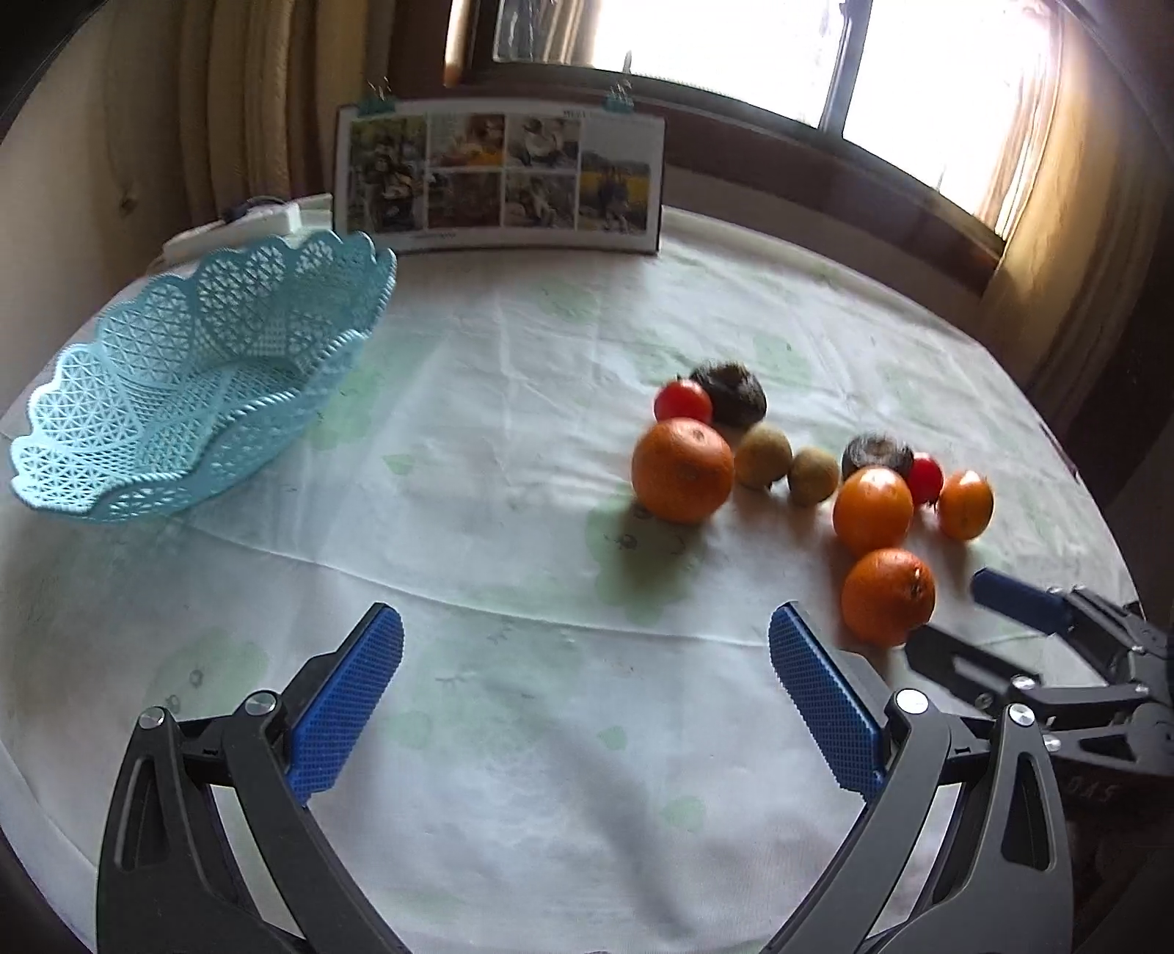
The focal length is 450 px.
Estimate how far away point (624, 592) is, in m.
0.148
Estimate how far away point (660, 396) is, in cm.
19.9
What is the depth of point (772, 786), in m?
0.105
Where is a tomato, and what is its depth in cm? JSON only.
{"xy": [682, 398], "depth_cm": 19.4}
